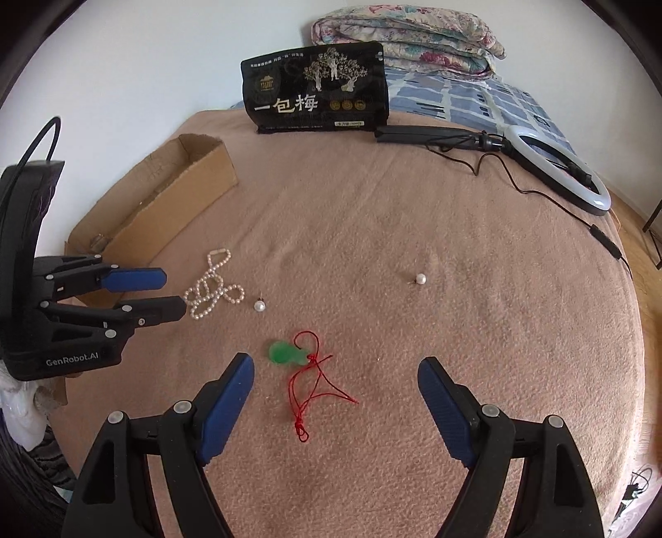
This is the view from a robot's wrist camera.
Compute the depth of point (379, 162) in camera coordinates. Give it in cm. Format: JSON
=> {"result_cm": 29.6}
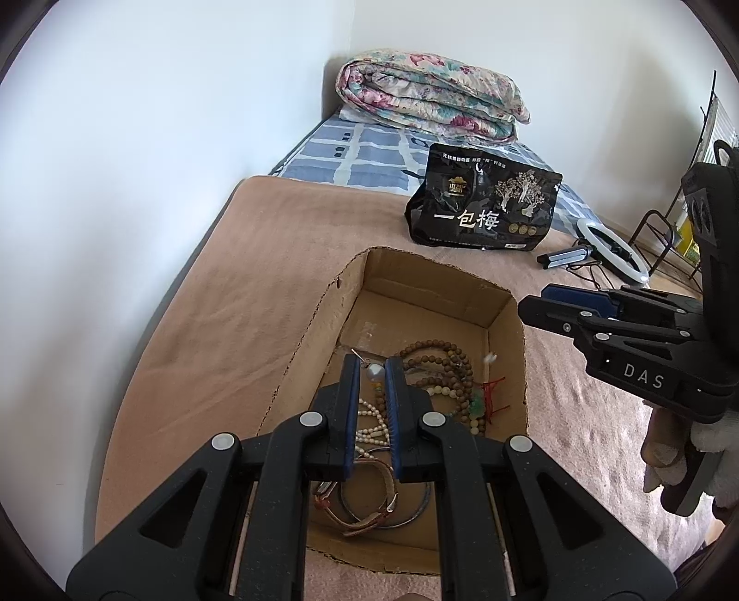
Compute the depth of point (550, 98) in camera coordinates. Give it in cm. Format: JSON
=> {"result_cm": 107.8}
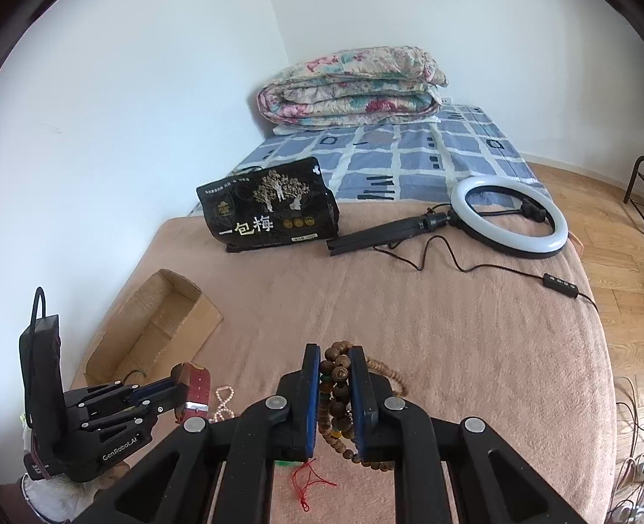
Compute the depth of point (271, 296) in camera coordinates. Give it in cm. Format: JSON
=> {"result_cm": 40.4}
